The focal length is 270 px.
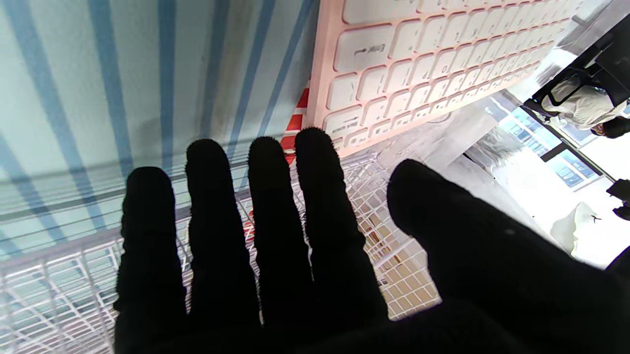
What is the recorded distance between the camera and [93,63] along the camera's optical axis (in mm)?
84

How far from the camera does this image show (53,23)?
72 mm

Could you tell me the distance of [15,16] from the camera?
0.066 meters

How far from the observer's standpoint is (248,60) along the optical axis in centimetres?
11.2

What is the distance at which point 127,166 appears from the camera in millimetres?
120

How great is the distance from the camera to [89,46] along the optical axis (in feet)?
0.264

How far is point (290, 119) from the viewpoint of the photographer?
15.8cm

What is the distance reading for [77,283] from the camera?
0.166 metres

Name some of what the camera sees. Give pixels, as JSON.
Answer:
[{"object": "keyboard", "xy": [443, 64]}]

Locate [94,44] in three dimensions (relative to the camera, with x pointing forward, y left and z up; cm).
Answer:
(8.0, 6.3, 4.1)
